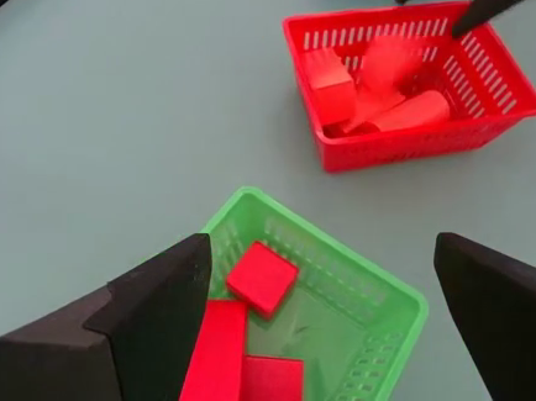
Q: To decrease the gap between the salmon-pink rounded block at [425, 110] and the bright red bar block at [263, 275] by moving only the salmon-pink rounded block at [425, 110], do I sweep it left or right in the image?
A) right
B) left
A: B
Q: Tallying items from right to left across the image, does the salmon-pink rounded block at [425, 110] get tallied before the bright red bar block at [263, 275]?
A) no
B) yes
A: B
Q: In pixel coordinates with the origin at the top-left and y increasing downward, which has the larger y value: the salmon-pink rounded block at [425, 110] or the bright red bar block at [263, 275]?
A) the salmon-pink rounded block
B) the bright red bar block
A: B
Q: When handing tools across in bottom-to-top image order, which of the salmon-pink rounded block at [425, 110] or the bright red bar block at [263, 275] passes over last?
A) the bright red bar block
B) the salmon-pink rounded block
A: B
